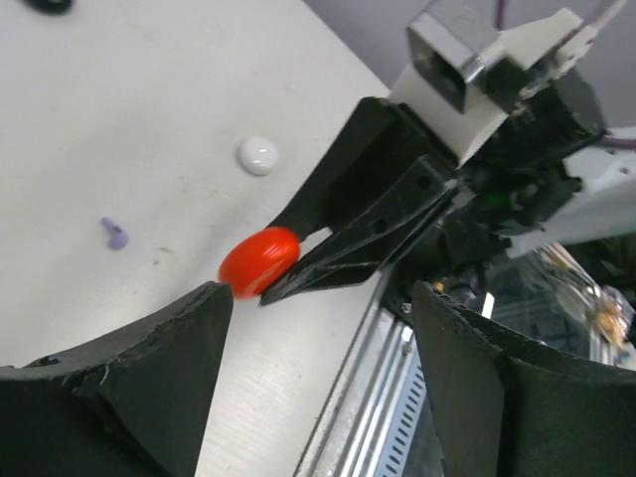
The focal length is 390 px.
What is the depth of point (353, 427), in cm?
43.9
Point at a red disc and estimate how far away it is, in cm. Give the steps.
Pixel: (265, 255)
Opposite edges: (243, 241), (276, 278)
Apparent span = √((276 - 243)² + (278 - 241)²) = 50 px
Physical span ≈ 2.7 cm
Depth = focal length × physical span / apparent span = 390 × 2.7 / 50 = 21.1 cm
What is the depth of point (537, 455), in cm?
6.5
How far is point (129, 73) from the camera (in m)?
0.430
